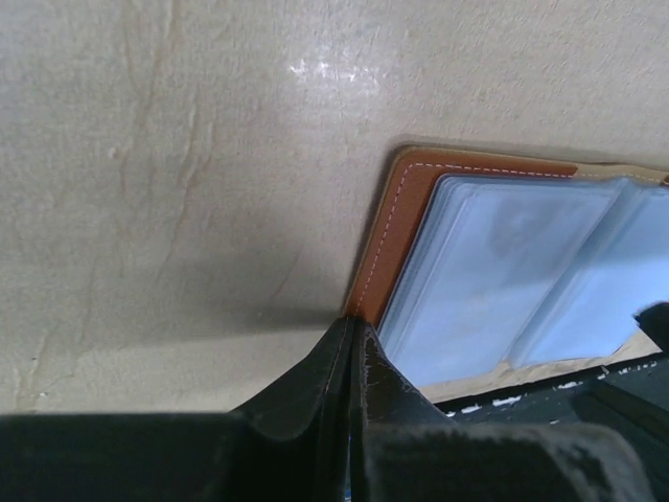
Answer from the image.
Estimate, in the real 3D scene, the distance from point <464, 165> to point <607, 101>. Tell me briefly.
roughly 0.047 m

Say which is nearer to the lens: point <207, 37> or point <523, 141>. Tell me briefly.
point <207, 37>

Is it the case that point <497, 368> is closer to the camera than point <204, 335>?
no

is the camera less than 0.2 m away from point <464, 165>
yes

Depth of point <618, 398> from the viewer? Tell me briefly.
The depth is 0.115 m.

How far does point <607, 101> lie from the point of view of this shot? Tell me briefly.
About 0.120 m from the camera.

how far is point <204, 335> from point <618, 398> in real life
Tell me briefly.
Best guess: 0.119 m.

